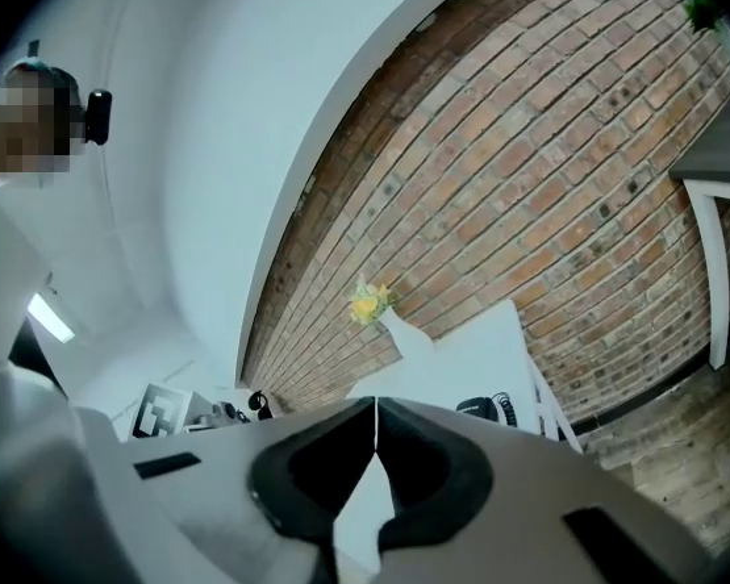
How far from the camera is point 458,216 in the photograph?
0.438 m

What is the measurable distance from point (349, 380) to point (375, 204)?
32.51 inches

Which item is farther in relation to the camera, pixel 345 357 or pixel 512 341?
pixel 345 357

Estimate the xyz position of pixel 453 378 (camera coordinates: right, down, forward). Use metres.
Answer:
(0.191, 0.190, 0.391)

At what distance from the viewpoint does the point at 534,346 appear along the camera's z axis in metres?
0.445

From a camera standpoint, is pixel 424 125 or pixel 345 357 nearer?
pixel 424 125

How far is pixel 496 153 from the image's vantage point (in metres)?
0.334

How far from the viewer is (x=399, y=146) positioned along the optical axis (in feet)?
1.429

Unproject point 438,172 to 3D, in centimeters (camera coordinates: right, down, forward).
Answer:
(17.3, -28.8, 41.9)

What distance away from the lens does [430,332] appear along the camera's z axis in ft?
1.999

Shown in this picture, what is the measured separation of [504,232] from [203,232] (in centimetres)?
125.2

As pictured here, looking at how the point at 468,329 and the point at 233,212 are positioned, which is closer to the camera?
the point at 468,329

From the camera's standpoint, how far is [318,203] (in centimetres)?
62.7

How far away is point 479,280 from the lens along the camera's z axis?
47.1 cm

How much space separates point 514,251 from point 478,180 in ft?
0.623

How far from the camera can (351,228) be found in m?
0.604

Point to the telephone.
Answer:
(486, 409)

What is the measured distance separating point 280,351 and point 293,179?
106.8cm
